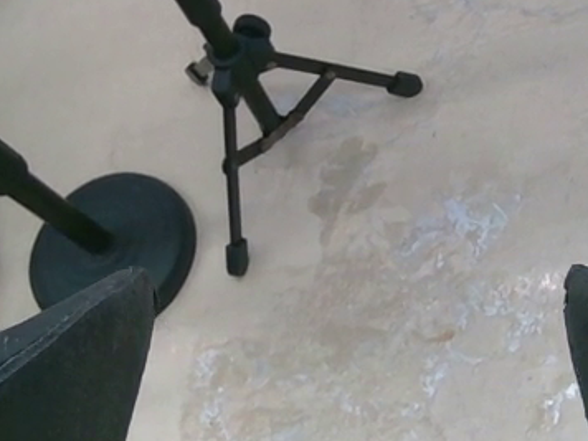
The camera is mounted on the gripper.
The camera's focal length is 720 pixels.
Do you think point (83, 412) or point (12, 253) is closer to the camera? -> Point (83, 412)
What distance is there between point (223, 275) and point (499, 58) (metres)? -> Approximately 0.220 m
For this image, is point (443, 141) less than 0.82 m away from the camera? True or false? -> True
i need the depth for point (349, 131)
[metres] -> Approximately 0.458 m
